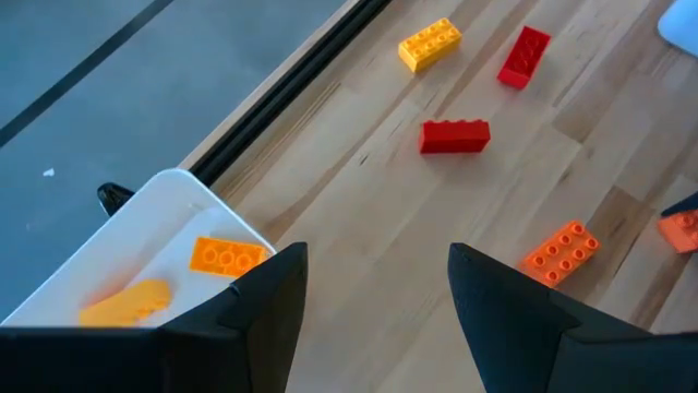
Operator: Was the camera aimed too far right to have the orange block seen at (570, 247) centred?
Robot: No.
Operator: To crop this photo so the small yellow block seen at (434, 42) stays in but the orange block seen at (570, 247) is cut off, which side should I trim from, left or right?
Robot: Right.
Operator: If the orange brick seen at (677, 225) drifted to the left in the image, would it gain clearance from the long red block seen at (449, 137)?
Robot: No.
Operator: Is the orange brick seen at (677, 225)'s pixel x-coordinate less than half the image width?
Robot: No.
